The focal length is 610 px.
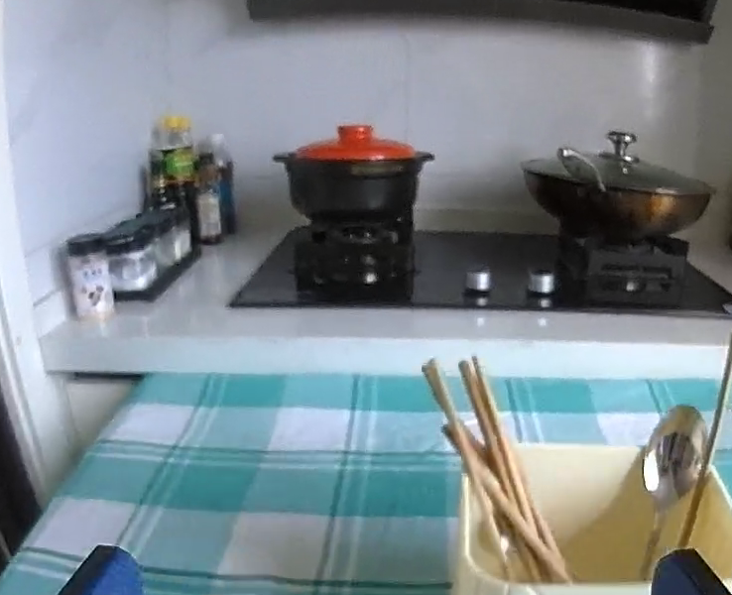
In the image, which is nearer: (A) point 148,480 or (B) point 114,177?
(A) point 148,480

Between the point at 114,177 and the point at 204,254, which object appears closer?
the point at 114,177

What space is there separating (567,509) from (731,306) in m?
0.600

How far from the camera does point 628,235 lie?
0.858 meters

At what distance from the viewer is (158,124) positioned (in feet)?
3.716

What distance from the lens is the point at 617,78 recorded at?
1.121 meters

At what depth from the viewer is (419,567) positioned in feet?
1.405

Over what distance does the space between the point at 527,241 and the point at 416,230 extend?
215mm

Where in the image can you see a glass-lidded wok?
(617,193)

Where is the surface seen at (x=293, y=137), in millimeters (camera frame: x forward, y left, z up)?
(1209, 148, 326)

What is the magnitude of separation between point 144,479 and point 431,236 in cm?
75.4

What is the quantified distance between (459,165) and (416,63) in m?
0.223

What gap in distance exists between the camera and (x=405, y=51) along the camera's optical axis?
1144mm

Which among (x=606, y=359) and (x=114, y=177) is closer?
(x=606, y=359)

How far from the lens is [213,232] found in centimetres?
114.5

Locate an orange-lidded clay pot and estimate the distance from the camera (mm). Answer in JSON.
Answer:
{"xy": [354, 174], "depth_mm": 884}

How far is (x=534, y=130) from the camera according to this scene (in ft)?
3.847

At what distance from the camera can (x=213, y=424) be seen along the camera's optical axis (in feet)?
2.077

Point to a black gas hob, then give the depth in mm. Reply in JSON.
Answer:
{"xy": [493, 278], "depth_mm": 903}

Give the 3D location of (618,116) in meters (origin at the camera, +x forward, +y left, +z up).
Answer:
(1.146, -0.507, 0.384)
